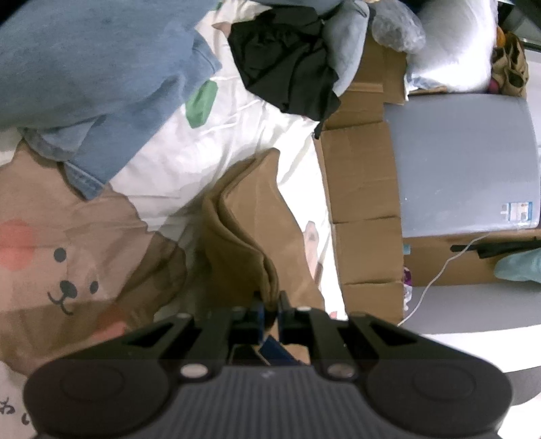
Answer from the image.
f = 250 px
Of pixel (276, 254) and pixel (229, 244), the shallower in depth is pixel (229, 244).
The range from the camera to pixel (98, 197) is seventeen centimetres.
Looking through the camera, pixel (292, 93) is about thirty-nine centimetres away.
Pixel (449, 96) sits fifty-two centimetres from the camera.
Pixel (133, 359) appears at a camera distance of six centimetres.
